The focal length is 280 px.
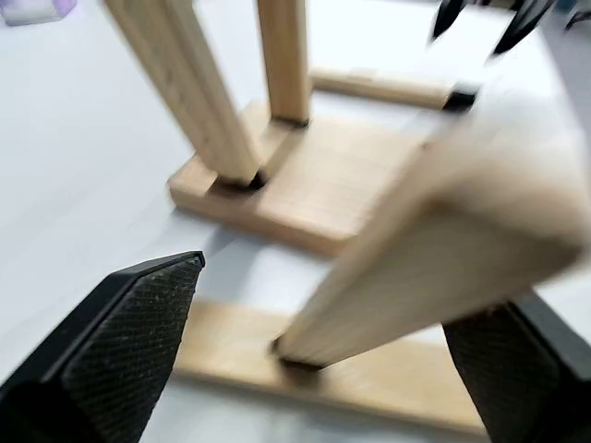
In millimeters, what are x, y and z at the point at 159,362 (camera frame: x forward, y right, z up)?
(72, -37, -31)

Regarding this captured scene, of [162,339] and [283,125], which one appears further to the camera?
[283,125]

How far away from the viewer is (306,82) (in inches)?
9.60

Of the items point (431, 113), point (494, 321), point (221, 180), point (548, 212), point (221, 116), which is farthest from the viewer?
point (431, 113)

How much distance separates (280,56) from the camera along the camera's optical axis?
22.7 centimetres

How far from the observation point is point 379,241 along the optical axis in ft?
0.171

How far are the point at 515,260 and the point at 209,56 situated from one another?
15.4 cm

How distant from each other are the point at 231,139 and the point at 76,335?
0.466 feet

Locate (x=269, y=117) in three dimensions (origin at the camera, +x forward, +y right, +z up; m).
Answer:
(0.271, -0.034, 0.118)

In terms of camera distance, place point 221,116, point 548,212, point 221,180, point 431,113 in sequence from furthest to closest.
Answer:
point 431,113
point 221,180
point 221,116
point 548,212

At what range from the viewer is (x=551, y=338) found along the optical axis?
5.2 cm

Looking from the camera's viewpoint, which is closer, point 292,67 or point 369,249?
point 369,249

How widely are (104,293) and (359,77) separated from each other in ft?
1.119

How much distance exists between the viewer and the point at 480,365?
6.7cm

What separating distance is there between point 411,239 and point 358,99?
0.323 m

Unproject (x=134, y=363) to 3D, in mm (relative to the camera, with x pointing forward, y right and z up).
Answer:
(62, -38, -27)

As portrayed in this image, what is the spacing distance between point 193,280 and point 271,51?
0.212m

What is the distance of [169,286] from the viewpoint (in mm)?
77

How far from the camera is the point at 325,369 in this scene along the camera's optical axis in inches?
5.19

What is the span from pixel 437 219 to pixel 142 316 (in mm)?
66

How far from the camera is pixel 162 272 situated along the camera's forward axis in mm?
73

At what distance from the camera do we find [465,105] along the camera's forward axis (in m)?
0.298
